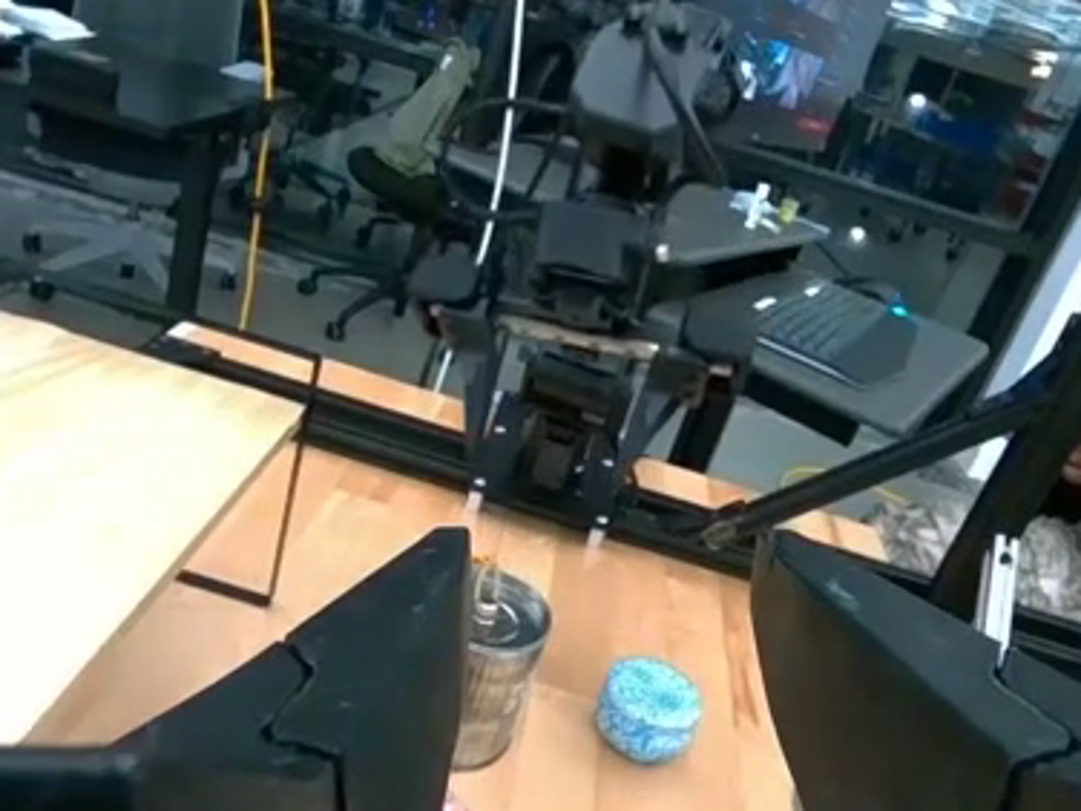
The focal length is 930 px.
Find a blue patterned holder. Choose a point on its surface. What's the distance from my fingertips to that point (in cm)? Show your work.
Where the fingertips would meet: pixel (609, 570), depth ~ 11.0 cm
Blue patterned holder: pixel (651, 697), depth ~ 57.2 cm
Ahead = object depth - fingertip depth = 57.2 - 11.0 = 46.2 cm
Right of the fingertips ~ 6.9 cm
Down from the fingertips ~ 15.9 cm
Straight-line distance = sqrt(ahead**2 + right**2 + down**2) = sqrt(46.2**2 + 6.9**2 + 15.9**2) = 49.3 cm
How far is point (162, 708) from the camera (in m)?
0.510
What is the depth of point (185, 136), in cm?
210.7
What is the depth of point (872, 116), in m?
3.592
